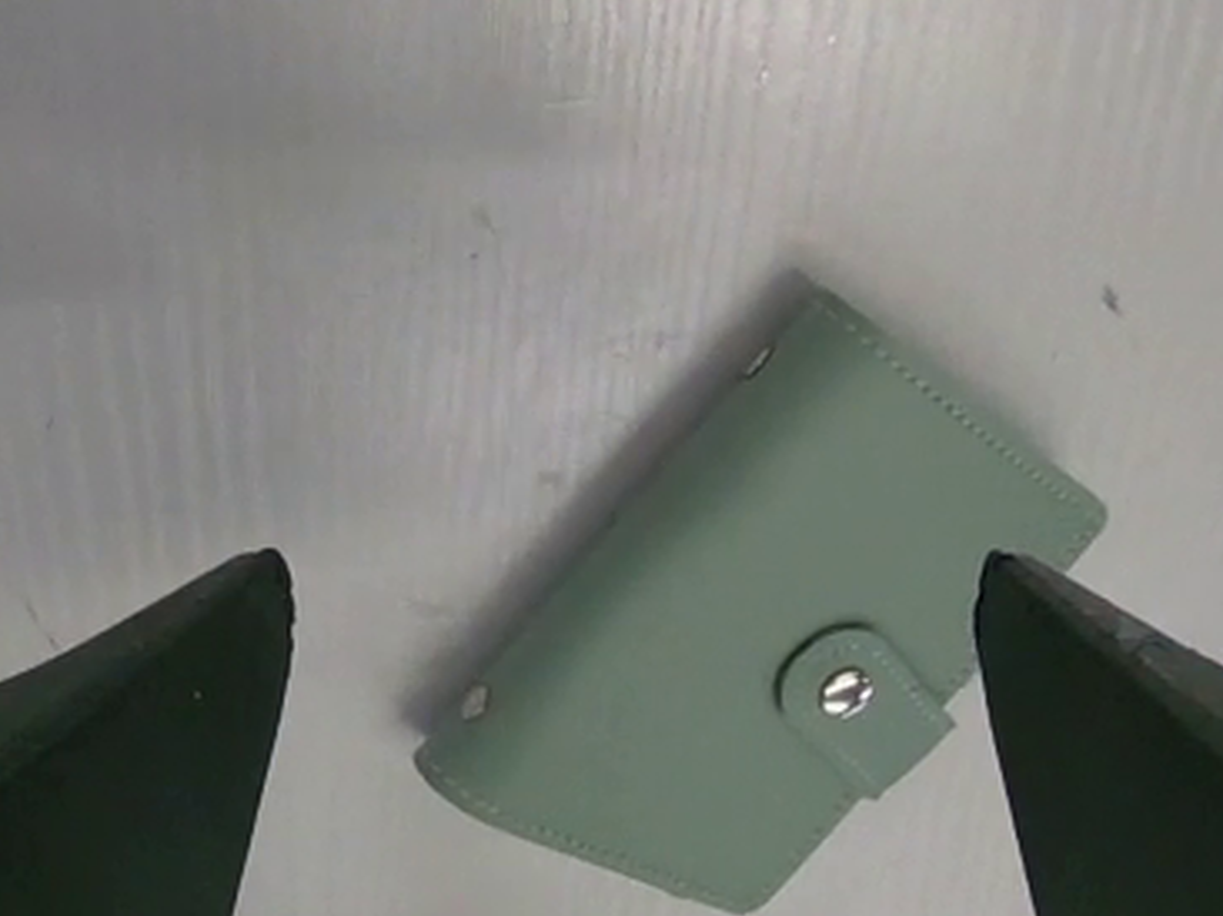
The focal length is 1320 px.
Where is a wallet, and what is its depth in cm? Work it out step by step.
Location: (746, 660)
Edge pixels: (580, 858), (968, 398)
Size in the image = sqrt((968 - 580)^2 + (858 - 398)^2) = 602 px
Physical size: about 10.3 cm
Depth = focal length * physical size / size in the image = 1320 * 10.3 / 602 = 22.6 cm
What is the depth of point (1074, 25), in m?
0.204
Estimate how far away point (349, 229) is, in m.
0.185
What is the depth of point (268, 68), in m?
0.173
